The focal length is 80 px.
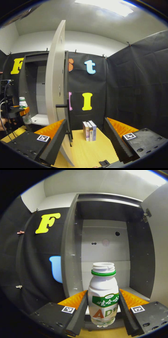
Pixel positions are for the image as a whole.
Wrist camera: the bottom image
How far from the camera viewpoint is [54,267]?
695mm

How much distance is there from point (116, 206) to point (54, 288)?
938mm

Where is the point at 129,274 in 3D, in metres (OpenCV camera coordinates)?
(0.341, 0.182, 0.473)

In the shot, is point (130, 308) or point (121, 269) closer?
point (130, 308)

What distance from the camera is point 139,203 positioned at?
0.261m

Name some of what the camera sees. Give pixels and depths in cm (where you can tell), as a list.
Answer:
- bottle (103, 297): 9.2 cm
- wooden tabletop (103, 334)

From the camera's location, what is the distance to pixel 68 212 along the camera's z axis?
0.252 metres

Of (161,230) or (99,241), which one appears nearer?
(161,230)

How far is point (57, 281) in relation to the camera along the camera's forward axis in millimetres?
678

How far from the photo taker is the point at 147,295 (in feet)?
0.727

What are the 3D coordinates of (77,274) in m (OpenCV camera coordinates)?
(-0.038, 0.119, 0.372)

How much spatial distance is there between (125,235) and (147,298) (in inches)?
21.16

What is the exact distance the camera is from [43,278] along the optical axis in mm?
685

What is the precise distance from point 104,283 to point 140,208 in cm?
48.8

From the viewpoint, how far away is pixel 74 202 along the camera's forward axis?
0.870 feet

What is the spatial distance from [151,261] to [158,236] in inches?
5.62

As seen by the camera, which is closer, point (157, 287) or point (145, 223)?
point (157, 287)

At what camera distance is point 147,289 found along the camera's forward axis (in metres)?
0.242
